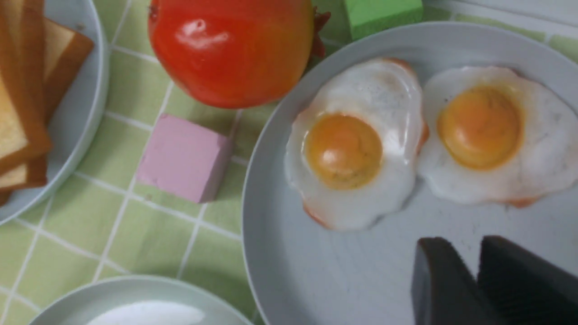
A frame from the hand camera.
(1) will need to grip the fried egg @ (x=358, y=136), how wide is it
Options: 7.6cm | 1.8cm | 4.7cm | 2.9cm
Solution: 7.6cm
